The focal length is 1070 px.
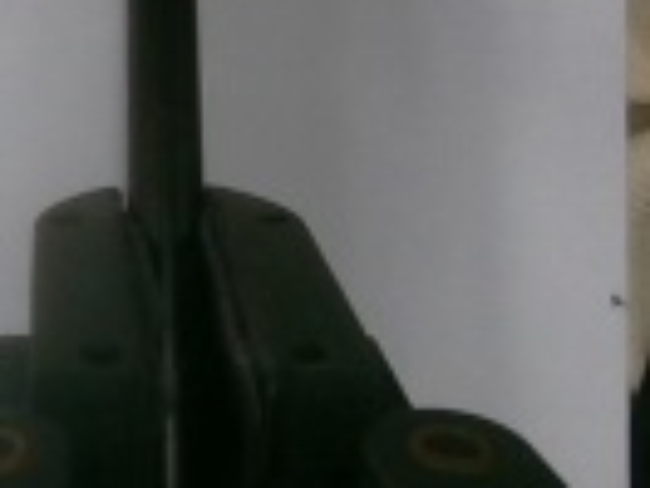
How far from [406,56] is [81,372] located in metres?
0.121

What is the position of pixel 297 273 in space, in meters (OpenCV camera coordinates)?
(-0.003, 0.003, 0.095)

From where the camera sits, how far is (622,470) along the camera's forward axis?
0.189m

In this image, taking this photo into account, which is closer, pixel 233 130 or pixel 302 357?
pixel 302 357

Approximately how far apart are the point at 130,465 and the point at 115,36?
101 millimetres

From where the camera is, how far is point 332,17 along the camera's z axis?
18.3 centimetres

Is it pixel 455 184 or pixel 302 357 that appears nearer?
pixel 302 357

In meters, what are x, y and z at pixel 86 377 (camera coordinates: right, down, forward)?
(-0.018, 0.010, 0.078)

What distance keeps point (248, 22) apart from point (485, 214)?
0.050 meters

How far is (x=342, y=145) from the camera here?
0.587ft

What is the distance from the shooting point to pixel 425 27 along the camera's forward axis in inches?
7.52

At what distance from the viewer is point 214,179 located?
0.167m

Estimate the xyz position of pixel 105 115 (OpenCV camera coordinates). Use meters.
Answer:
(-0.033, -0.020, 0.161)

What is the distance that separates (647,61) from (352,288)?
6.19 inches

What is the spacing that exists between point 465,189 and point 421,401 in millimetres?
37

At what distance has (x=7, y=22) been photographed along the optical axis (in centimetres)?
15.7

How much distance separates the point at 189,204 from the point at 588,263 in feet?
0.335

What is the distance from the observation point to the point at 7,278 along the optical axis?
0.490 ft

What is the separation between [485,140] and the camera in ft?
0.628

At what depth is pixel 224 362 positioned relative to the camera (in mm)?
88
